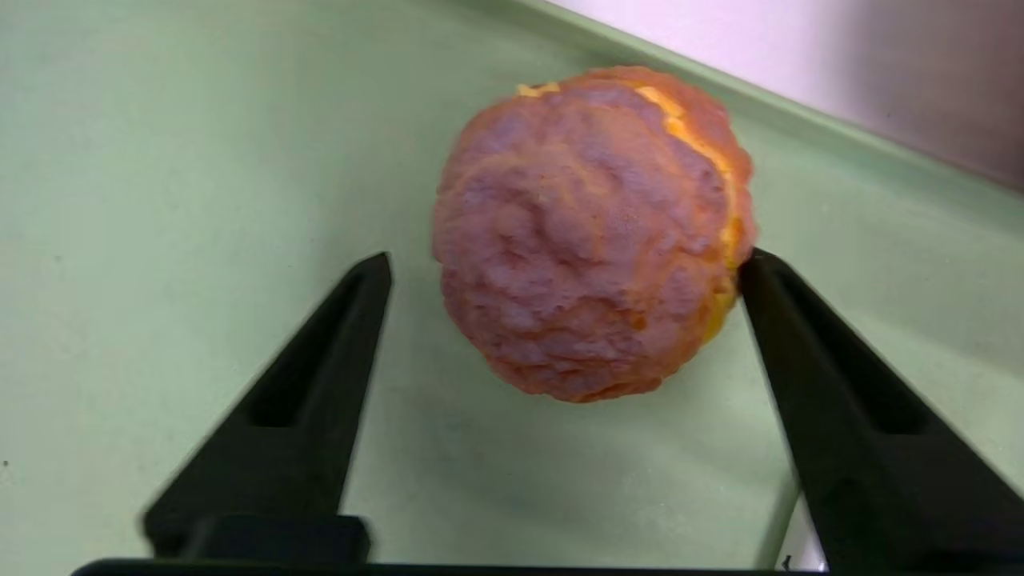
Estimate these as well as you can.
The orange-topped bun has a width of 6.2 centimeters.
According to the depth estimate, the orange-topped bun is 8.9 centimeters from the camera.
